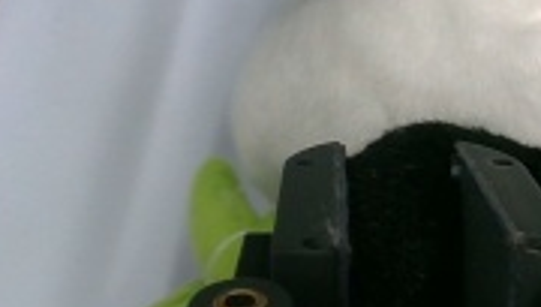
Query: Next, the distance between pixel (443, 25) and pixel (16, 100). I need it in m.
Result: 0.199
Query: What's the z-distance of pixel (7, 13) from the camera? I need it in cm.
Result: 29.2
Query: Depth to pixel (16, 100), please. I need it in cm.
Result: 27.4
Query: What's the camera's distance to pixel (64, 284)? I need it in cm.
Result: 24.1
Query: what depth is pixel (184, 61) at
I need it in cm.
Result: 27.5
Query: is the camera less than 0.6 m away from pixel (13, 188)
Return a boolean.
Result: True
